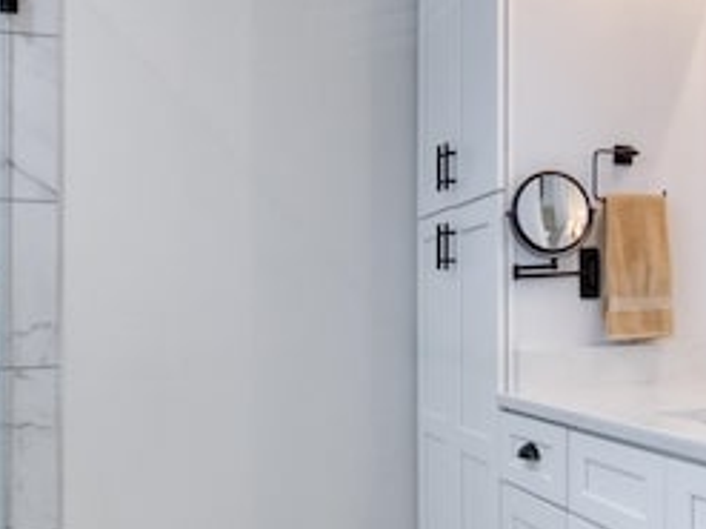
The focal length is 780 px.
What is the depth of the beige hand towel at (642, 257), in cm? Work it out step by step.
Endpoints: (637, 192), (637, 341)
Actual size ~ 36.2 cm
Apparent size = 341 - 192 = 149 px
Depth = focal length * actual size / apparent size = 780 * 36.2 / 149 = 189.5 cm
